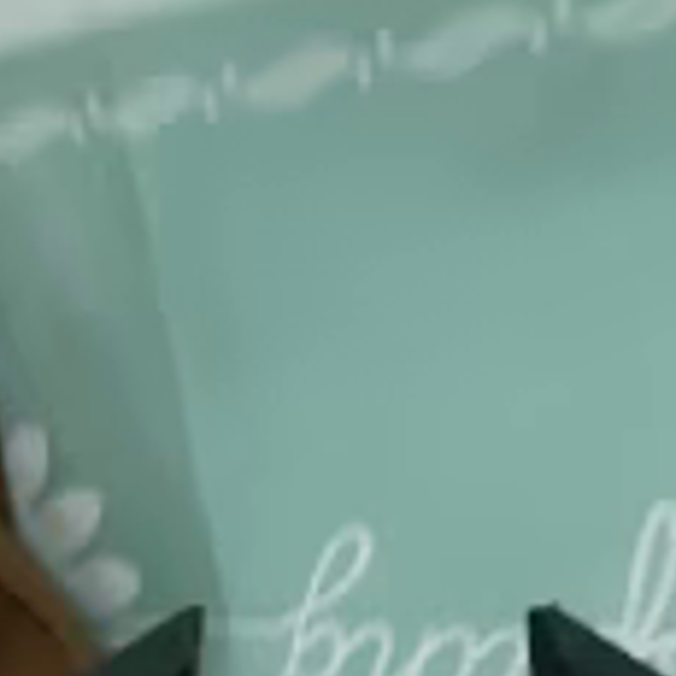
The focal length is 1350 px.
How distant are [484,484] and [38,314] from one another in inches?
4.50

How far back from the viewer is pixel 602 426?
248mm

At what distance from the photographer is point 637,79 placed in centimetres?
23.1

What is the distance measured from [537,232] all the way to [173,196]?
8.2 centimetres

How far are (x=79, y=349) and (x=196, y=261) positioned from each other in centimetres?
4.1

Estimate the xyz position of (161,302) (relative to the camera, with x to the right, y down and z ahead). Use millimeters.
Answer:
(-38, -8, 293)

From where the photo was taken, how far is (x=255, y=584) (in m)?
0.298

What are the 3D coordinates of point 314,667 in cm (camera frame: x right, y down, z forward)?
(-0.5, 7.3, 29.5)

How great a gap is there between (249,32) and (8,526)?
139mm

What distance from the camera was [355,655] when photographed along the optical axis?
0.948ft

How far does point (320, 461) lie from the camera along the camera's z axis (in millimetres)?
282

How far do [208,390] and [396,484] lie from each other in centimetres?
4.8

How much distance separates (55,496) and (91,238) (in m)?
0.066

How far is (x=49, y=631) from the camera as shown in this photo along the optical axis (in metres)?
0.314

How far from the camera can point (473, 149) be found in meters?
0.248

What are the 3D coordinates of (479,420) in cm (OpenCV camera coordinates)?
(2.7, 1.6, 26.0)

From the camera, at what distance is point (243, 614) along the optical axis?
30.2 cm

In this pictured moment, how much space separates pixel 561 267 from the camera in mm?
245
